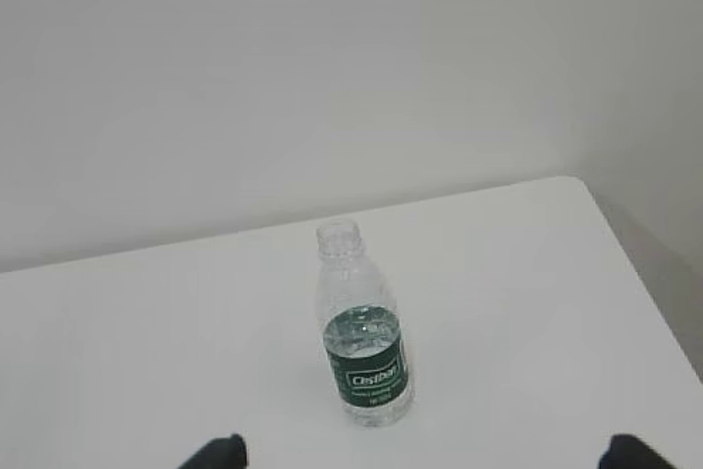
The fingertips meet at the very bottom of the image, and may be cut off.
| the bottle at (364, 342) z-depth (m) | 0.491 |
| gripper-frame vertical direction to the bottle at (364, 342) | down |
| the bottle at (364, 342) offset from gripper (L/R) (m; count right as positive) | -0.030 |
